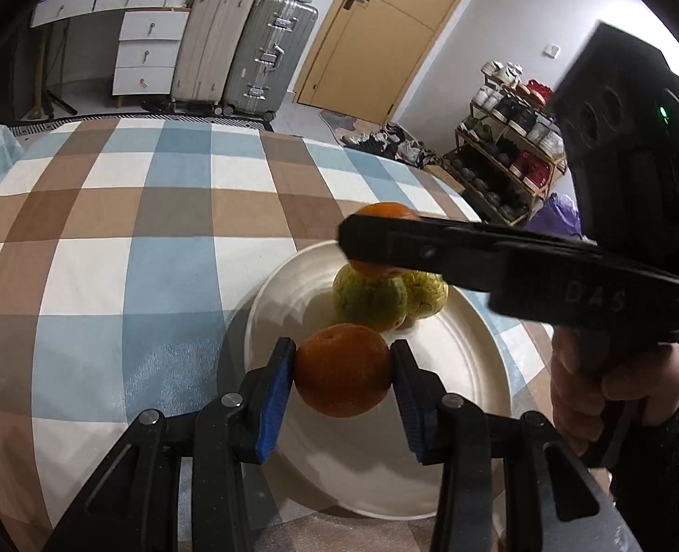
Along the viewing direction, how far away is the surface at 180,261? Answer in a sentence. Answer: Measured from the camera, the surface at 180,261 is 200 mm away.
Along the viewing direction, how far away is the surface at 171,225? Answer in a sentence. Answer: Measured from the camera, the surface at 171,225 is 217 mm away.
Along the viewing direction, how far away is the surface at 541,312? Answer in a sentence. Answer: Measured from the camera, the surface at 541,312 is 73 mm away.
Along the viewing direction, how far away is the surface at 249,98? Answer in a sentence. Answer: Measured from the camera, the surface at 249,98 is 1468 mm away.
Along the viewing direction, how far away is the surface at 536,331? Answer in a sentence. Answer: Measured from the camera, the surface at 536,331 is 362 mm away.
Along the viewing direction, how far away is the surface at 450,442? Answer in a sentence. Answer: Measured from the camera, the surface at 450,442 is 63 mm away.
